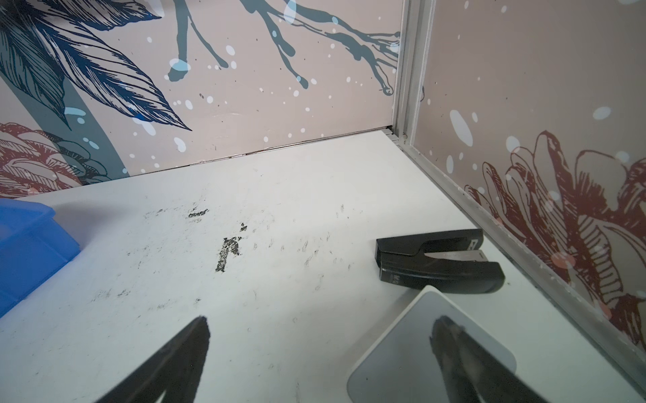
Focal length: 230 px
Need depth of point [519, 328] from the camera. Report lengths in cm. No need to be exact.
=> It's about 18 cm away.
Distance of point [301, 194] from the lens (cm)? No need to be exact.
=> 33 cm.
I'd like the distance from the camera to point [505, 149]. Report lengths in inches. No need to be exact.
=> Looks like 11 in.
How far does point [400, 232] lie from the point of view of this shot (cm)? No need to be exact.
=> 26 cm.
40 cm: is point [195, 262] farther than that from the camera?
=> No
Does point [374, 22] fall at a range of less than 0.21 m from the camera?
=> No
